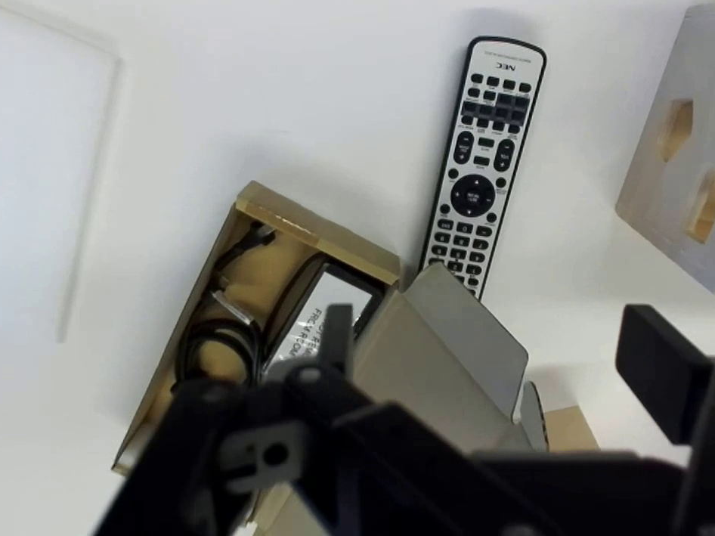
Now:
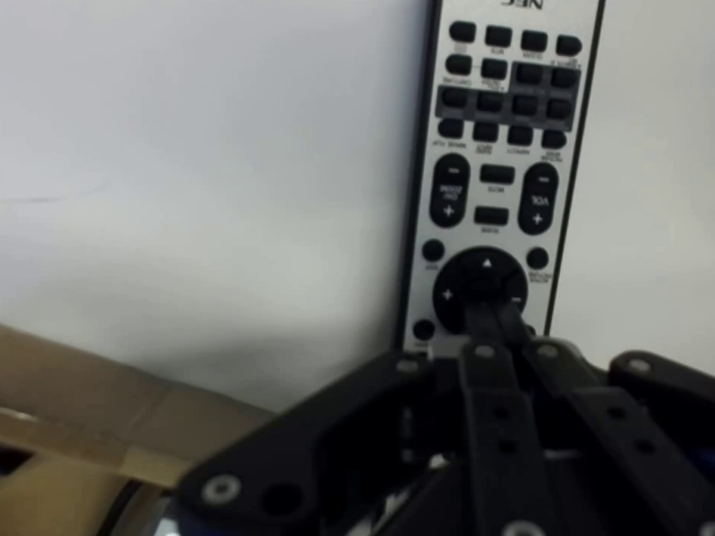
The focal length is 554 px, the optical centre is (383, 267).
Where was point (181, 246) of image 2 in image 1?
[338, 159]
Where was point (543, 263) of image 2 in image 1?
[503, 185]
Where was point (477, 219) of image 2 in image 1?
[474, 161]
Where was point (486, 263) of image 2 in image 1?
[476, 182]
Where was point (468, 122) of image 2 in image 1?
[475, 118]
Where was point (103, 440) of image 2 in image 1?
[310, 233]
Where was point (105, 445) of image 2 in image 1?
[311, 235]
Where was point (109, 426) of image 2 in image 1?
[310, 229]
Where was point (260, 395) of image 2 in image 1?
[363, 232]
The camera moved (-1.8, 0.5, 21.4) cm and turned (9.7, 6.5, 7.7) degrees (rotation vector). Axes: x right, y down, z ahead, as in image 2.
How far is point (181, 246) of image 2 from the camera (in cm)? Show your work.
Same point in image 1: (338, 159)
Lens distortion: small
Corrected for the turn = (338, 159) rotated by (-9.7, -6.5, -7.7) degrees = (267, 264)
Parallax in x = 267 - 181 = 86 px
Pixels from centre = 267 - 383 = -116 px
Depth = (focal length × move right - pixels from centre × move ahead) / parallax = (554 × (-1.8) - (-116) × 21.4) / 86 = (-997.2 - (-2482.4)) / 86 = 1485.2 / 86 = 17.3 cm
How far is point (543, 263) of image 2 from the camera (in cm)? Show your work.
Same point in image 1: (503, 185)
Lens distortion: small
Corrected for the turn = (503, 185) rotated by (-9.7, -6.5, -7.7) degrees = (432, 269)
Parallax in x = 432 - 543 = -111 px
Pixels from centre = 432 - 383 = 49 px
Depth = (focal length × move right - pixels from centre × move ahead) / parallax = (554 × (-1.8) - 49 × 21.4) / (-111) = (-997.2 - 1048.6) / (-111) = -2045.8 / (-111) = 18.4 cm
